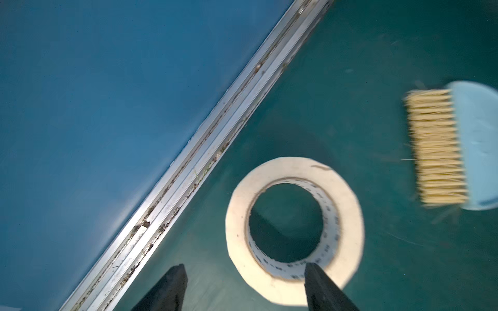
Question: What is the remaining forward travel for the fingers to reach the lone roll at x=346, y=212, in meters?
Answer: roughly 0.048 m

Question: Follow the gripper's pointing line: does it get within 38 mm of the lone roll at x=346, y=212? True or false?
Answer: false

